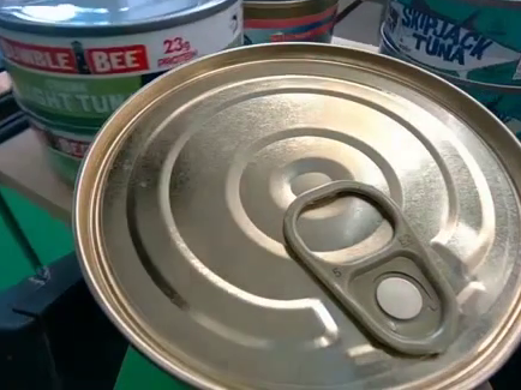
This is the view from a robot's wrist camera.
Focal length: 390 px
Up or down, and how much, to bring the fingers in line with the gold-topped can at column 316, row 217 in the wrist camera picture? [cm] Up 2.2 centimeters.
